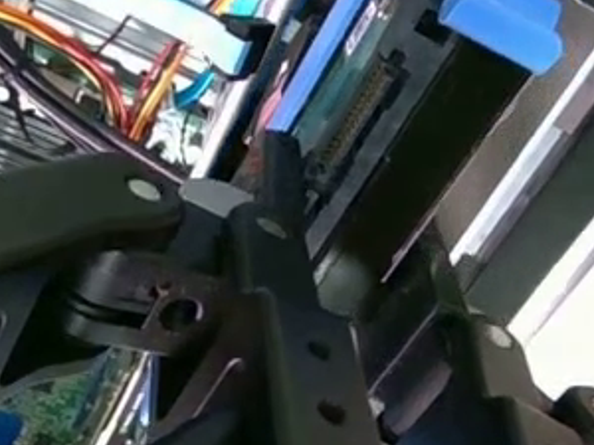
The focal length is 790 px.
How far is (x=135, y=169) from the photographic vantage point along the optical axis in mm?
114

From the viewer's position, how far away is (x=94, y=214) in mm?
100

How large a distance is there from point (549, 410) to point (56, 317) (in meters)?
0.073

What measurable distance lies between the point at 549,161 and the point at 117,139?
16.5 cm

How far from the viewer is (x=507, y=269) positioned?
230 mm

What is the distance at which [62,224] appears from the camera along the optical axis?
3.72 inches

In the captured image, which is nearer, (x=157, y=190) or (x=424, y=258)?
(x=157, y=190)

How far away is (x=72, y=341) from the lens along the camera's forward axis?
0.106 metres

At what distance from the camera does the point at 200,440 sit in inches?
3.14

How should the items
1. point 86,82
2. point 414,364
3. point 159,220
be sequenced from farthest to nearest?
point 86,82, point 414,364, point 159,220

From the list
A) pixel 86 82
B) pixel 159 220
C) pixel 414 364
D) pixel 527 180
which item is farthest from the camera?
pixel 86 82

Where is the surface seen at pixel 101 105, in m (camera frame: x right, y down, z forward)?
(-0.081, -0.048, 0.327)

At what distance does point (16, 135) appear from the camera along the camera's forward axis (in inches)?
14.37

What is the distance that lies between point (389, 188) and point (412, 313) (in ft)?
0.074

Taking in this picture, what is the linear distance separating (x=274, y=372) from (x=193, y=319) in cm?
2.9

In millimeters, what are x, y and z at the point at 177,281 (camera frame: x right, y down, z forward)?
(-17, 8, 109)

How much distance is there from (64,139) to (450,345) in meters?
0.281

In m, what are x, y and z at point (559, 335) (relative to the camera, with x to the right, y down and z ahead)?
(0.154, 0.067, 0.462)

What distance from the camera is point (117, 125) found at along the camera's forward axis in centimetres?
31.0

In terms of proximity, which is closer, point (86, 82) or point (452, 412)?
point (452, 412)

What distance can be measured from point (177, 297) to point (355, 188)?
0.145ft

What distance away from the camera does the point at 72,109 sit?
0.303 meters

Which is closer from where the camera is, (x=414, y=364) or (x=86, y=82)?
(x=414, y=364)
